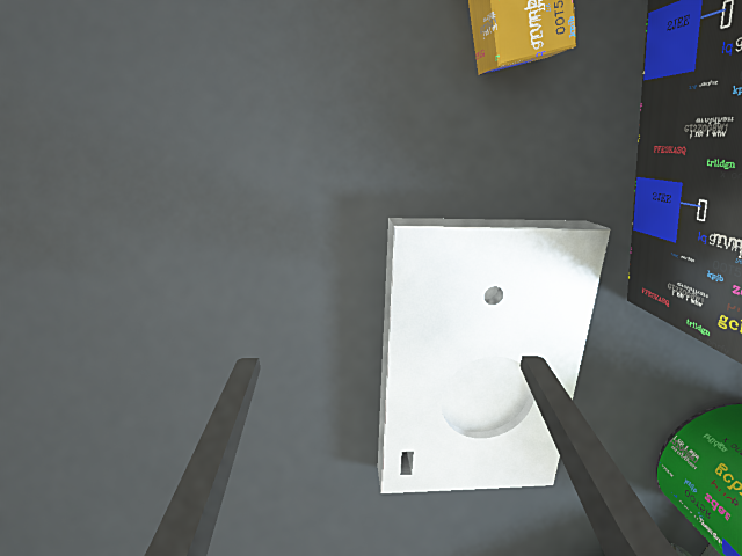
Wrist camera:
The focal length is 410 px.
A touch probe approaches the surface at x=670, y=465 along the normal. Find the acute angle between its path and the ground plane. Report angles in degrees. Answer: 0°
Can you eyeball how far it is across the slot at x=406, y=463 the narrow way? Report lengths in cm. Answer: 0.6 centimetres
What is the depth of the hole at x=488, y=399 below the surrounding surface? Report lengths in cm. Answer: 0.5 centimetres
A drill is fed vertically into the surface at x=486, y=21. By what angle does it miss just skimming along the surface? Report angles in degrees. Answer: 0°
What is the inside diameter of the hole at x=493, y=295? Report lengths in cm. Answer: 0.9 centimetres
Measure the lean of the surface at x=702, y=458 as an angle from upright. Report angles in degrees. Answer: 0°
